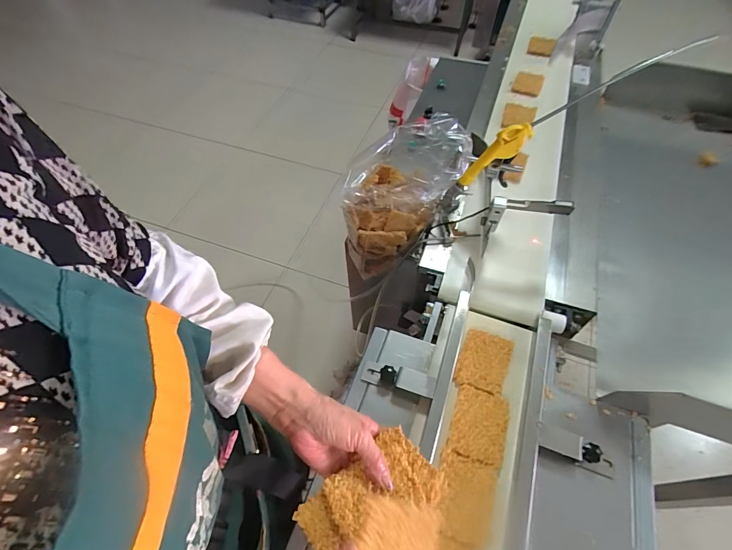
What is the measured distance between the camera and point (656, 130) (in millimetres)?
832

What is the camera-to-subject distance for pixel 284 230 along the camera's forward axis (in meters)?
2.190

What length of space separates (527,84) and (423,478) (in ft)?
3.020

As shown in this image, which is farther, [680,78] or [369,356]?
[680,78]

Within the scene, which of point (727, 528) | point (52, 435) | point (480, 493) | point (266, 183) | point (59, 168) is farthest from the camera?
point (266, 183)

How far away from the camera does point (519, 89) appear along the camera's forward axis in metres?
0.921

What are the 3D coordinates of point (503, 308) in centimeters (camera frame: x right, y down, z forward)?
(22.0, 5.3, 60.3)

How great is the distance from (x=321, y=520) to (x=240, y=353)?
0.596ft

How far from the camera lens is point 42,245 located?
0.170 metres

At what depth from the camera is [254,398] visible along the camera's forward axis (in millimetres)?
377

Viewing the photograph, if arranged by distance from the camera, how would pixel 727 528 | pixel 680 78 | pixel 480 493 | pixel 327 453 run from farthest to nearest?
pixel 727 528
pixel 680 78
pixel 480 493
pixel 327 453

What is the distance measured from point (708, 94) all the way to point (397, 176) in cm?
70.5

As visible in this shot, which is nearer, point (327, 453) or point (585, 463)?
point (327, 453)

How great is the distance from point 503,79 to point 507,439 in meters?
0.877

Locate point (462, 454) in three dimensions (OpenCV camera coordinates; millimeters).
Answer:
(121, 224, 471)

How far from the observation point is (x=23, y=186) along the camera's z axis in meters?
0.170

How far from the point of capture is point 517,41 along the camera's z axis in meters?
1.022

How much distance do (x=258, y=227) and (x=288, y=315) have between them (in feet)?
2.961

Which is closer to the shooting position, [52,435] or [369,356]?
[52,435]

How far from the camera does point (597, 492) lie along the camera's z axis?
0.458 meters

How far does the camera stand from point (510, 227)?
64.7cm

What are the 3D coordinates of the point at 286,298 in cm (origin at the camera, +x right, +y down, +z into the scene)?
(-32.5, 9.7, 153.5)

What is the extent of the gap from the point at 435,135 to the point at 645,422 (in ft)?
1.795
